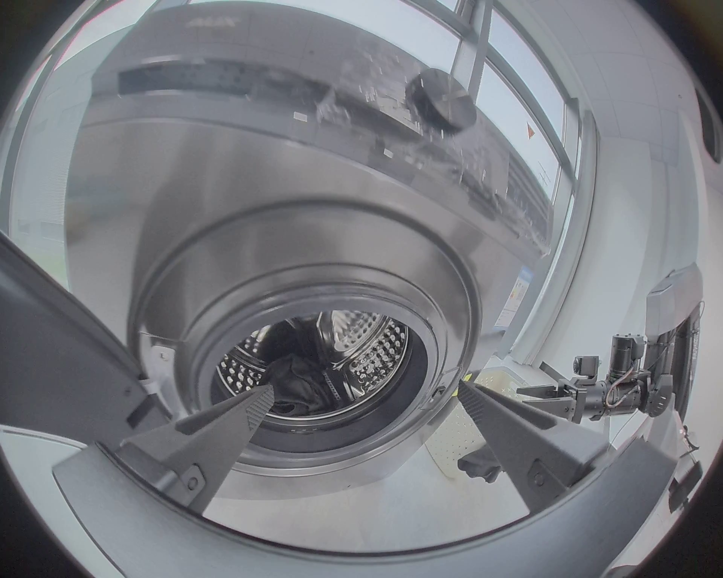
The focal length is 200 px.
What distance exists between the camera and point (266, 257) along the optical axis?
0.134 meters

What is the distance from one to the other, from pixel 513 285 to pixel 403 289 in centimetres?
19.6

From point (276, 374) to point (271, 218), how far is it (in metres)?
0.396

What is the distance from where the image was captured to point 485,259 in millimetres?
200

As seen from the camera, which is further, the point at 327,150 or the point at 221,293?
the point at 221,293

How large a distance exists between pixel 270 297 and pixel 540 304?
2208mm

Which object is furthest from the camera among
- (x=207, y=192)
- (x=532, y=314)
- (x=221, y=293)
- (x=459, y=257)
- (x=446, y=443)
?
(x=532, y=314)

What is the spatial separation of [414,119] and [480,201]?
9.8 centimetres

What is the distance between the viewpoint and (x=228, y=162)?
94mm

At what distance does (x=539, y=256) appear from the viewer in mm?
247

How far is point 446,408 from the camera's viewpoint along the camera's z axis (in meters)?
0.339

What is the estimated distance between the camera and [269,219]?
12.1 centimetres

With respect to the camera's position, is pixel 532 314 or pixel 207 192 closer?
pixel 207 192

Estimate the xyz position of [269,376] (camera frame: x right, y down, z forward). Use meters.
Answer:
(-0.204, 0.198, 0.393)

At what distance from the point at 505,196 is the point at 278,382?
50.5 cm

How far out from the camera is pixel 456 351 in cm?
26.7

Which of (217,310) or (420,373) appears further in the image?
(420,373)

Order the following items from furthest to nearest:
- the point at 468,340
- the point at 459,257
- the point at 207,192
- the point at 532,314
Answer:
the point at 532,314
the point at 468,340
the point at 459,257
the point at 207,192

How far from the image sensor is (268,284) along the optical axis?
142mm

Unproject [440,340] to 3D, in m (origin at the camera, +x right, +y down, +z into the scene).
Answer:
(0.105, 0.068, 0.243)

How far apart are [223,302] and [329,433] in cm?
31.7

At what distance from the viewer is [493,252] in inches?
7.84

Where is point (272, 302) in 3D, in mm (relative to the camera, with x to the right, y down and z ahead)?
(-69, 11, 145)
